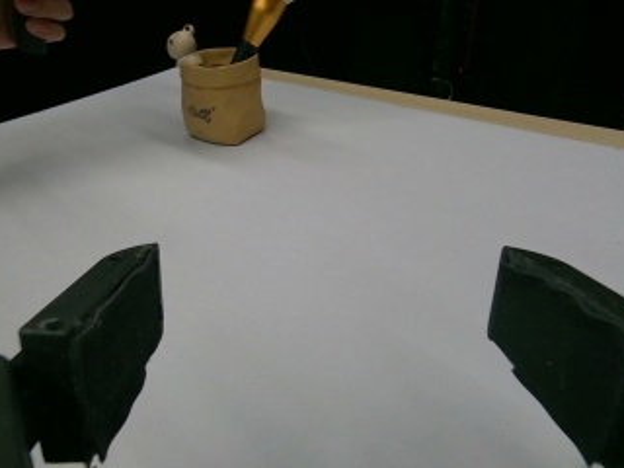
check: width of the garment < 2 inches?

The camera can't see the garment from here.

